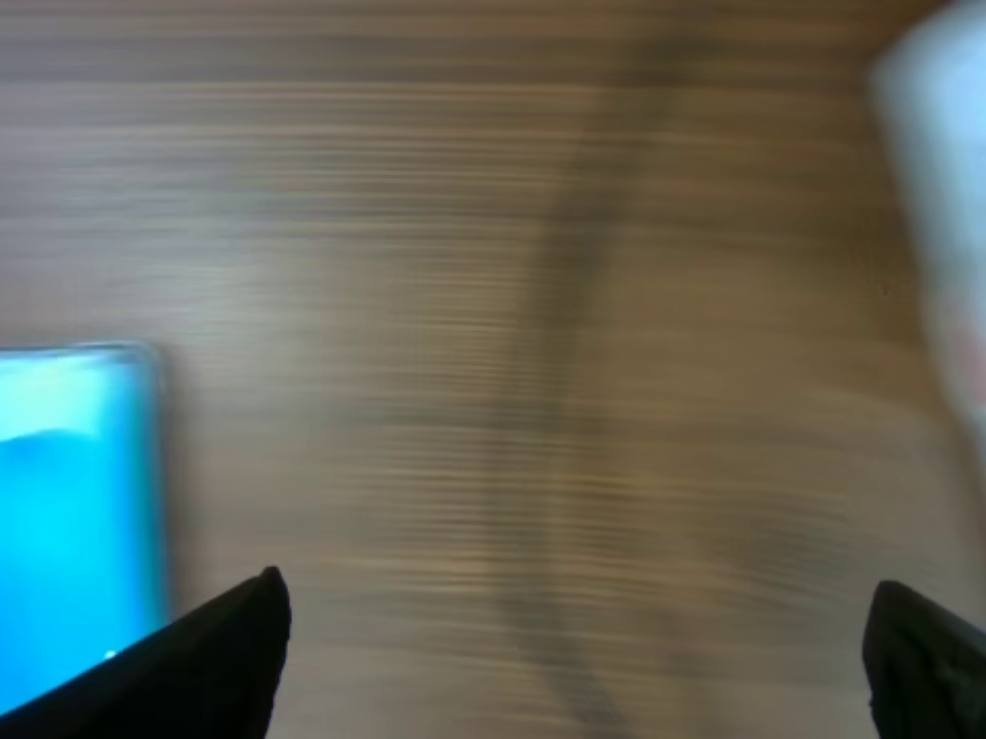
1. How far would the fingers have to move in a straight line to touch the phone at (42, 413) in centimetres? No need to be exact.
20 centimeters
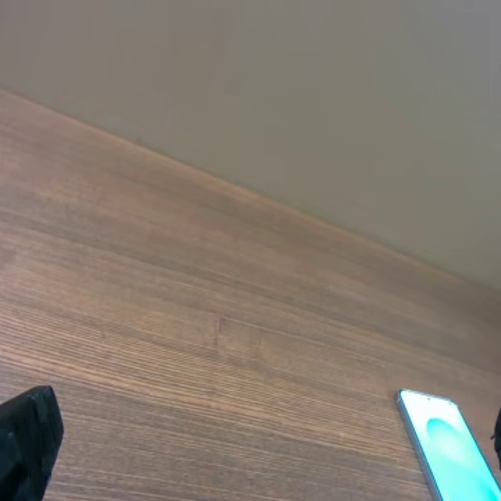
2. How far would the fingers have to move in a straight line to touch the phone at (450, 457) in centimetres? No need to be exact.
33 centimeters
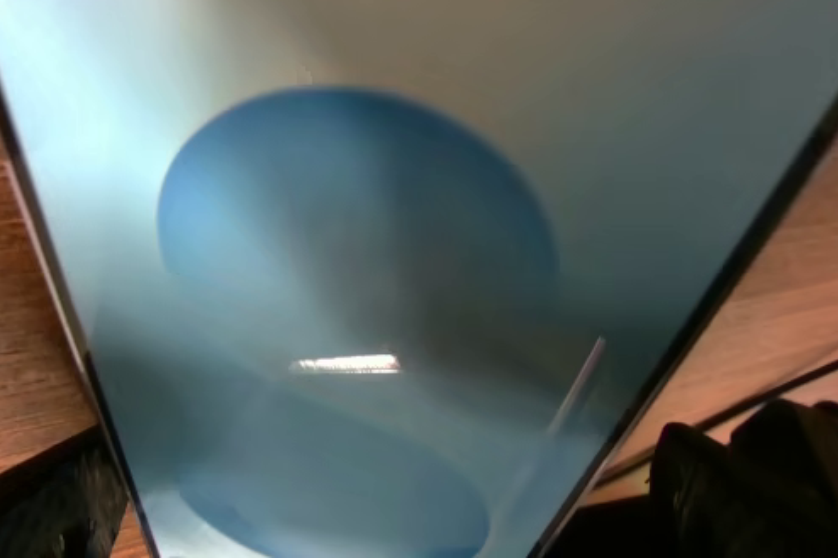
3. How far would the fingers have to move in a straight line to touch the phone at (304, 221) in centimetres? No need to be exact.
5 centimeters
